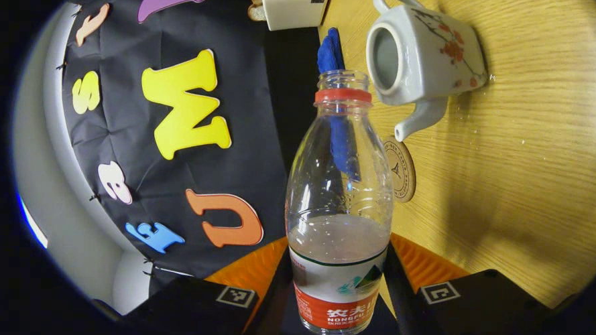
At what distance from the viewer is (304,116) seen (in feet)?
1.978

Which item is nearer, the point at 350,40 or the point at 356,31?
the point at 356,31

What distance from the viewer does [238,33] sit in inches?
19.81

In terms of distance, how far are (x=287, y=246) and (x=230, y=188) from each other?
1.987ft

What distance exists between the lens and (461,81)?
3.66 inches

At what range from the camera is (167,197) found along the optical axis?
2.408 feet

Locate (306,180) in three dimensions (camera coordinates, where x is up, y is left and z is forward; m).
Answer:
(-0.007, -0.004, 0.096)

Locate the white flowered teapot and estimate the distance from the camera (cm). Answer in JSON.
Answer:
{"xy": [425, 61], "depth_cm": 8.5}

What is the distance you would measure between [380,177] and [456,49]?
0.349 feet

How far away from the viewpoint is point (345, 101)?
90mm

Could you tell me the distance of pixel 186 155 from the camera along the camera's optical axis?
66.0cm

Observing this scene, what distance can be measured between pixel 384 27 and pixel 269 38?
1.822ft

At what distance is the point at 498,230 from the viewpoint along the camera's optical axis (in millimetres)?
115

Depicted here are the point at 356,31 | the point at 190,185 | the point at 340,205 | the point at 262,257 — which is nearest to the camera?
the point at 340,205

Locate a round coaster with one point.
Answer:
(399, 169)

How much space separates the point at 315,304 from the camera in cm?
10.2

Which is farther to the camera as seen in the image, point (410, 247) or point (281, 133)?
point (281, 133)

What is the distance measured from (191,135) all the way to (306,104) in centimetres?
38.9

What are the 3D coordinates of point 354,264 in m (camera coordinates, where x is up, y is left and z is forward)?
(-0.054, -0.025, 0.090)

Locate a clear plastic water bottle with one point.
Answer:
(339,198)
